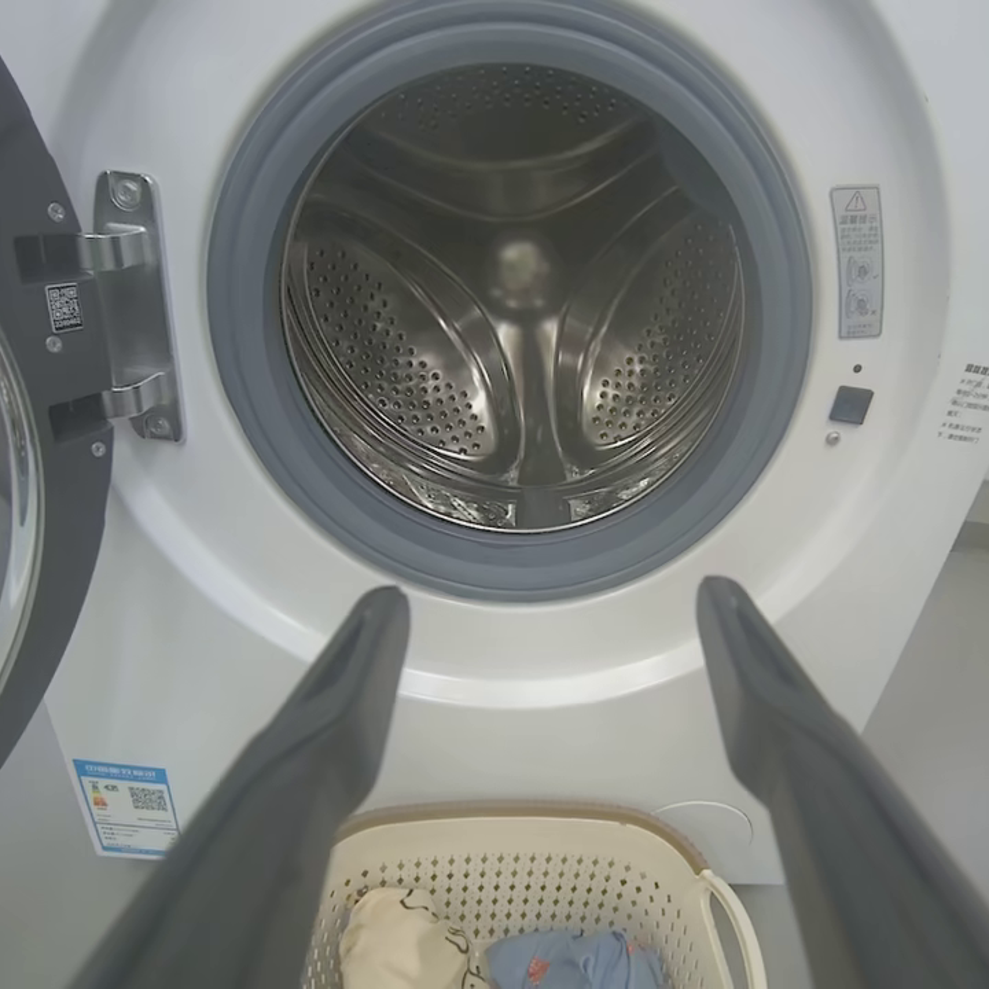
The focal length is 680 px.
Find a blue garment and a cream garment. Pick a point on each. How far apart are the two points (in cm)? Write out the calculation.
Blue garment: at (555, 956), depth ≈ 49.4 cm
Cream garment: at (403, 949), depth ≈ 43.5 cm
Gap in the image plane ≈ 10.6 cm
Depth gap = 49.4 − 43.5 = 5.9 cm
Distance = √(gap in the image plane² + depth gap²) = √(10.6² + 5.9²) = 12.1 cm
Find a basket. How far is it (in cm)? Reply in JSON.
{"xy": [532, 867], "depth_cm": 52.1}
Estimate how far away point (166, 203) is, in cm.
33.1
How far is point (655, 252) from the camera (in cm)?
64.7
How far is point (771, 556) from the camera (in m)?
0.45
